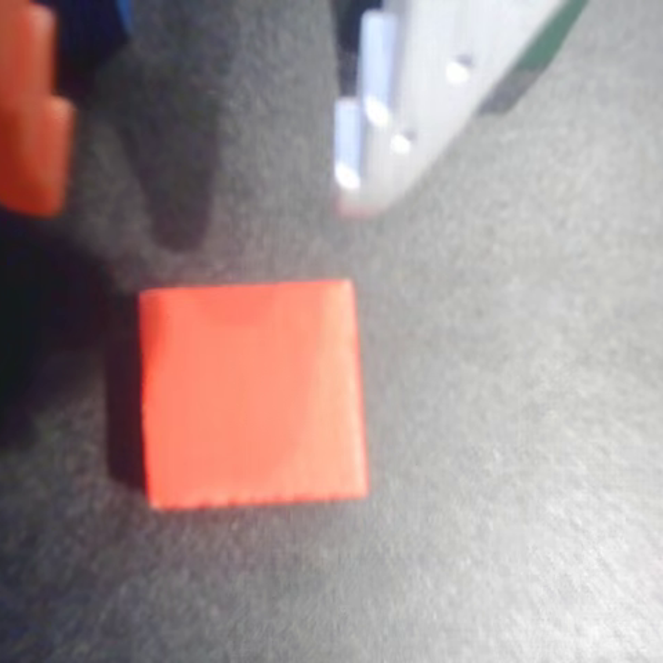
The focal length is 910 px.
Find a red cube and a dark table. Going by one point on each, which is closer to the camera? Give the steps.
Red cube: pixel (252, 395), depth: about 13.0 cm
Dark table: pixel (537, 553), depth: about 15.8 cm
Comparison: 13.0 < 15.8
Closer to the camera: red cube
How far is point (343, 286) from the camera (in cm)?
13.3
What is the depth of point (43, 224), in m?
0.163
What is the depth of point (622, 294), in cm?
16.7
